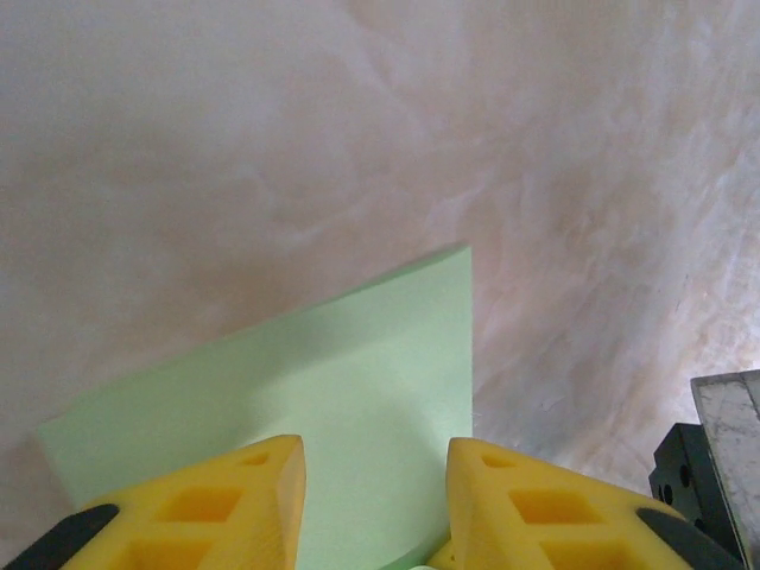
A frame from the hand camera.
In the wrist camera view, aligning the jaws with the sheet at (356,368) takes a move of 0.005 m to the left and 0.005 m up.
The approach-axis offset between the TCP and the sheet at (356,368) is 0.024 m.
